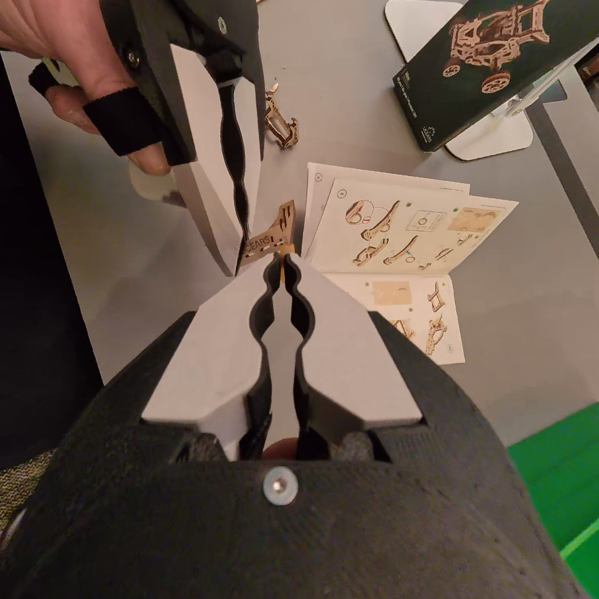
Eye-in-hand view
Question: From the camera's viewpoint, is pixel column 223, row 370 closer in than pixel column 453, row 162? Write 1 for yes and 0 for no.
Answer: 1

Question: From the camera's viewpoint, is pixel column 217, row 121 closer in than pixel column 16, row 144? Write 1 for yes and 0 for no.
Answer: 1

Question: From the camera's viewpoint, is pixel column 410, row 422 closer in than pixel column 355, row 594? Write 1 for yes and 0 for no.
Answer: 0

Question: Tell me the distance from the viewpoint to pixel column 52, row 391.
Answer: Estimated at 204 millimeters.

